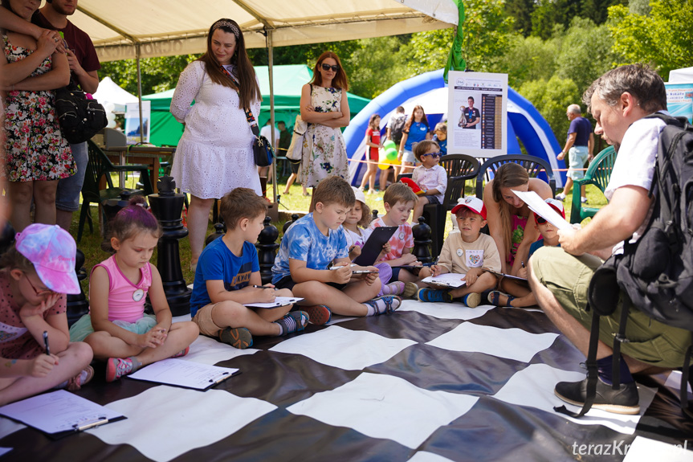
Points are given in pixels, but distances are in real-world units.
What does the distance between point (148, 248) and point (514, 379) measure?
5.29 ft

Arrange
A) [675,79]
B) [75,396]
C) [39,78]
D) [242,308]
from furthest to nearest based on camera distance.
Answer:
1. [675,79]
2. [39,78]
3. [242,308]
4. [75,396]

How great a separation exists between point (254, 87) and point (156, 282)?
2098 mm

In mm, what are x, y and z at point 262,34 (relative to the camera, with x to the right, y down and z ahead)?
(-973, -2271, 6578)

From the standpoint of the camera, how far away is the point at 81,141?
3.56m

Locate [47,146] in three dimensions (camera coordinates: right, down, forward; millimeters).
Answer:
(-1810, -511, 3453)

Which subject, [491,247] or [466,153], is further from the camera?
[466,153]

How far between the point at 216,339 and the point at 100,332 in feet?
2.08

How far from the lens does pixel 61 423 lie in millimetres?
1848

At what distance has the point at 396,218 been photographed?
401 cm

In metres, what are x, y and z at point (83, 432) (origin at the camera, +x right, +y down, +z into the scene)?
(-0.84, 0.64, 1.81)

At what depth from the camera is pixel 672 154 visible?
67.0 inches

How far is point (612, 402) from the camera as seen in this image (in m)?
2.04

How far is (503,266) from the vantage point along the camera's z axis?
3783mm

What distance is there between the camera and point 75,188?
3842 mm

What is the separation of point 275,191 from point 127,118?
12.5 m

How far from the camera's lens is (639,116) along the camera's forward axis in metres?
2.00

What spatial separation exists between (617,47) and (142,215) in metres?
20.3

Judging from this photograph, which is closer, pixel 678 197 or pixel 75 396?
pixel 678 197

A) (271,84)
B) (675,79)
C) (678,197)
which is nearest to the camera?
(678,197)

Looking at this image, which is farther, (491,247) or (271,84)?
(271,84)

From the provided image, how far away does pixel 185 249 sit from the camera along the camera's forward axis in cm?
535

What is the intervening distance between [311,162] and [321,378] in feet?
9.80
